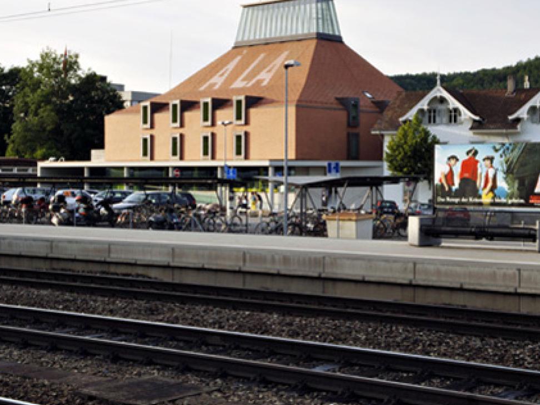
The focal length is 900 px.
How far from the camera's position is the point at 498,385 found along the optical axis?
9.95 m

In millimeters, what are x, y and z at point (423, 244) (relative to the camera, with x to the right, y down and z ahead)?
(3952, 1088, 22936)

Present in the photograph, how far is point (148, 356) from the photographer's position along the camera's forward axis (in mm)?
11447

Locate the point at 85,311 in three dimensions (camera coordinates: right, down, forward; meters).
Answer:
(-3.33, 1.98, 16.43)

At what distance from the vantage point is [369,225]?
31.7 m

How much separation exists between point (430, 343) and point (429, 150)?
176 ft

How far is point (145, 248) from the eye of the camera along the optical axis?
22.5m

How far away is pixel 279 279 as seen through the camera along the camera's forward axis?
19.7m

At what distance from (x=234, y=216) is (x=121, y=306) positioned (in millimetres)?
20406

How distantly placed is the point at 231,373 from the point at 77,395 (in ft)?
6.07

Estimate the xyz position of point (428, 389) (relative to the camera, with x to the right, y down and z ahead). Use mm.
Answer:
(1615, 1908, 9129)

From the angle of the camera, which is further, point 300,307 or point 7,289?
point 7,289

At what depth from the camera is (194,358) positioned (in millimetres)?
11013

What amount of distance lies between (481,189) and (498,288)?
451 inches

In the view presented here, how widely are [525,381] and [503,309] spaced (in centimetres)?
688

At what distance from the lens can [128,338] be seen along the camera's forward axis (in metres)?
13.3

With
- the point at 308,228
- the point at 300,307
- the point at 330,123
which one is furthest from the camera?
the point at 330,123

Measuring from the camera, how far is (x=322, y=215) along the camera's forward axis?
36.6m

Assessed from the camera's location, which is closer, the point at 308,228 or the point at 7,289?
the point at 7,289

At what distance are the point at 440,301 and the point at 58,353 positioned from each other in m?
7.97

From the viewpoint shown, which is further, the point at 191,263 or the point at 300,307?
the point at 191,263

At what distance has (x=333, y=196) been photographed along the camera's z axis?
71.0 meters

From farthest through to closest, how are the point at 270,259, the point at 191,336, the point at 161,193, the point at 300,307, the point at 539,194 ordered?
the point at 161,193
the point at 539,194
the point at 270,259
the point at 300,307
the point at 191,336
